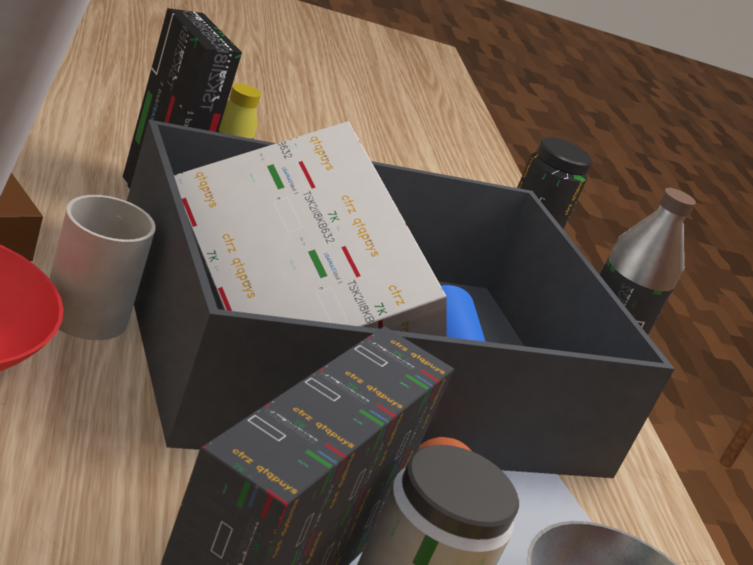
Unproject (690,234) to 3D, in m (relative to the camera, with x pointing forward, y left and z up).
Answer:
(3.705, -0.973, 0.149)

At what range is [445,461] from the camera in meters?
0.775

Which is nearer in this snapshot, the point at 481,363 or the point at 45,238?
the point at 481,363

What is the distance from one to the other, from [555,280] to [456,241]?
12.2 centimetres

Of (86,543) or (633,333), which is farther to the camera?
(633,333)

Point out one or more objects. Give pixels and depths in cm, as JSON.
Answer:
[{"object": "mug", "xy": [100, 264], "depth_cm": 91.9}, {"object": "box", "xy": [311, 462], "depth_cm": 65.9}]

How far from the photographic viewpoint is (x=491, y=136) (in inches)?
66.54

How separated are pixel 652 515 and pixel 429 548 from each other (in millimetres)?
339

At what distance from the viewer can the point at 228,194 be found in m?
0.986

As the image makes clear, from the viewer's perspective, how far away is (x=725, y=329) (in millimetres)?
3177

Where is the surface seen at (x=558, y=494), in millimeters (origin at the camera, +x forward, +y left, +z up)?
(990, -150, -176)

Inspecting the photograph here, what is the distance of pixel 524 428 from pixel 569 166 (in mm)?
374

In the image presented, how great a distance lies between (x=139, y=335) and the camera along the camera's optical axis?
3.222 ft

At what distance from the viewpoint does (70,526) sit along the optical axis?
77.4cm

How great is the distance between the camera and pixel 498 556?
761 millimetres

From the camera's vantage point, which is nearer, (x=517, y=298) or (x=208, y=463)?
(x=208, y=463)

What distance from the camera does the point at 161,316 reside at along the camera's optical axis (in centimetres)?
93.0

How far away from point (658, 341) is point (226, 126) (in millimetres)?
1980
